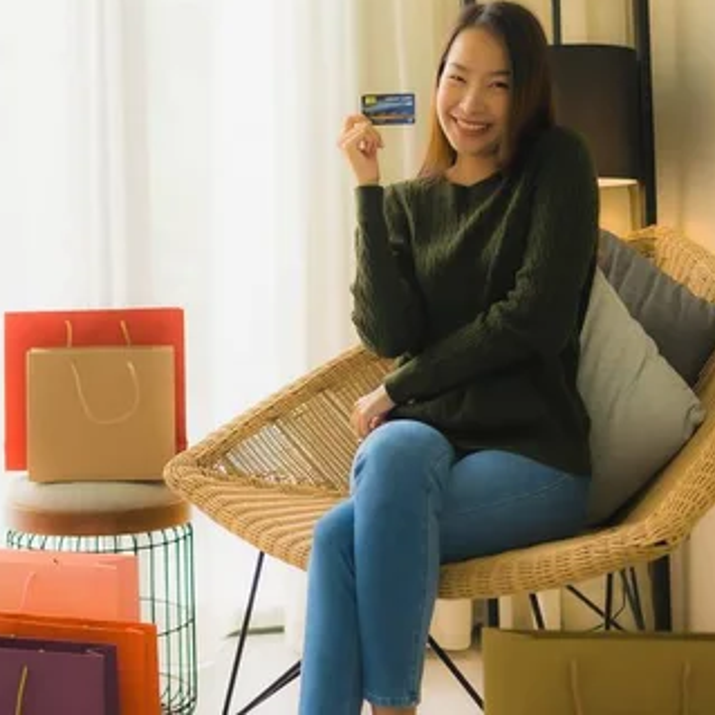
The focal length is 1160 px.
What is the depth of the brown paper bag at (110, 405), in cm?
204.7
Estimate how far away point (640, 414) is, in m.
1.689
